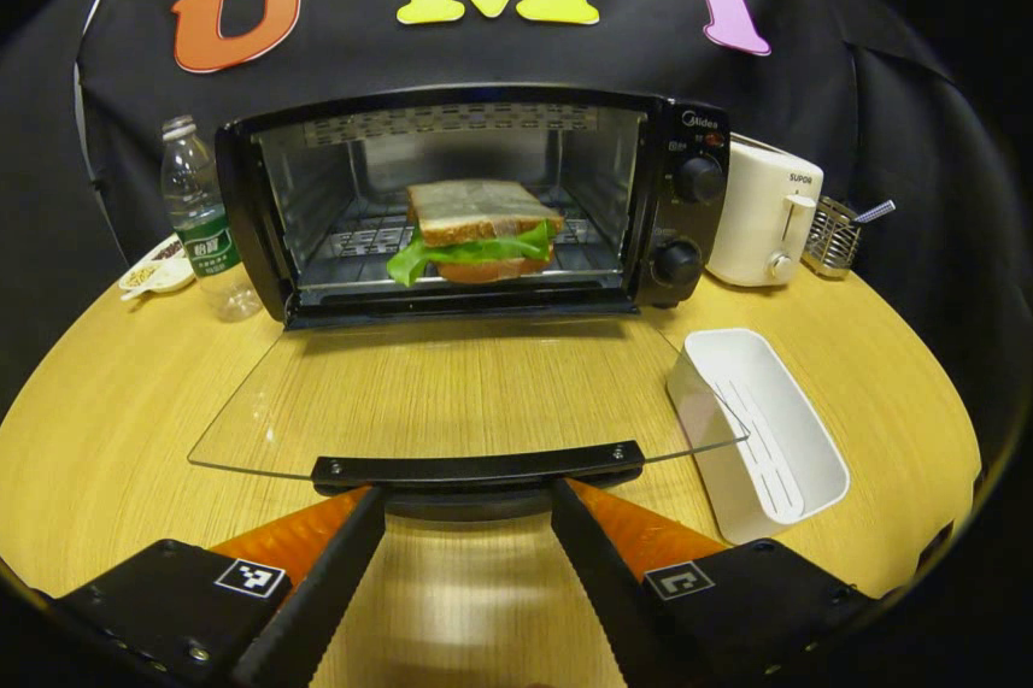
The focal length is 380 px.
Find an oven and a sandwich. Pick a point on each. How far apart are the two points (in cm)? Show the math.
Oven: at (612, 156), depth ≈ 24.1 cm
Sandwich: at (485, 228), depth ≈ 23.2 cm
Gap in the image plane ≈ 11.7 cm
Depth gap = 24.1 - 23.2 = 0.9 cm
Straight-line distance = sqrt(gap in the image plane^2 + depth gap^2) = sqrt(11.7^2 + 0.9^2) = 11.7 cm
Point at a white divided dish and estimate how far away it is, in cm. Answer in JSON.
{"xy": [774, 477], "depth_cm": 15.8}
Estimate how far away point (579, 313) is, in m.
0.278
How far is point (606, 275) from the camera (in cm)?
27.1
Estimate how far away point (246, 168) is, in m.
0.192
